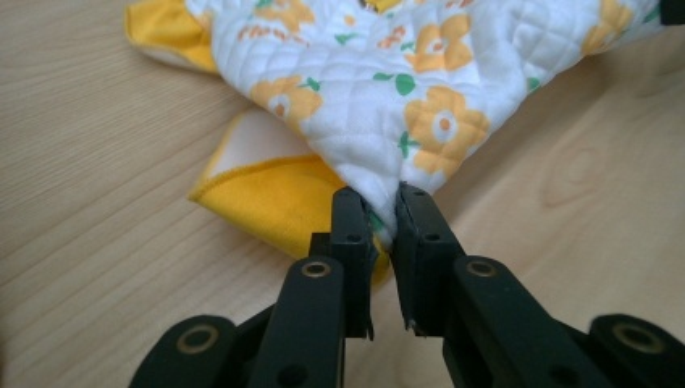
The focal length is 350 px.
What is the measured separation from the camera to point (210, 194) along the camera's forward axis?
0.346ft

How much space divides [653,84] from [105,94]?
11.47 inches

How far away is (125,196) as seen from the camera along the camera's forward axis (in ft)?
0.484

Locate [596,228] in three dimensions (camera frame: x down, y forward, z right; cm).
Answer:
(1.5, 15.1, 11.0)

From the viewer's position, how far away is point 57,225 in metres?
0.140

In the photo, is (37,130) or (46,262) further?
(37,130)

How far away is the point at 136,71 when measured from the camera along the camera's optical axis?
18.1 cm

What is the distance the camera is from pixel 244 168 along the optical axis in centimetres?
11.3

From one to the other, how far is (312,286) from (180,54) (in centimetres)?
16.0

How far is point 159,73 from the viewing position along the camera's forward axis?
0.181m

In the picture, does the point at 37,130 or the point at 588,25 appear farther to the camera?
the point at 37,130

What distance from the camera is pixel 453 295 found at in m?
0.070

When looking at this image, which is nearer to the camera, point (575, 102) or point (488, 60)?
point (488, 60)

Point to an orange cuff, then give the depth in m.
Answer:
(268, 194), 0.108 m

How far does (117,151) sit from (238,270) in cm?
8.2

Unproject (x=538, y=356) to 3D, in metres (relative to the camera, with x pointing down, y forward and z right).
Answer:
(0.023, 0.049, 0.027)

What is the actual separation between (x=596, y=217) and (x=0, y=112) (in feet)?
0.913

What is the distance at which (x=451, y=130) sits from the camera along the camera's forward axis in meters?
0.104
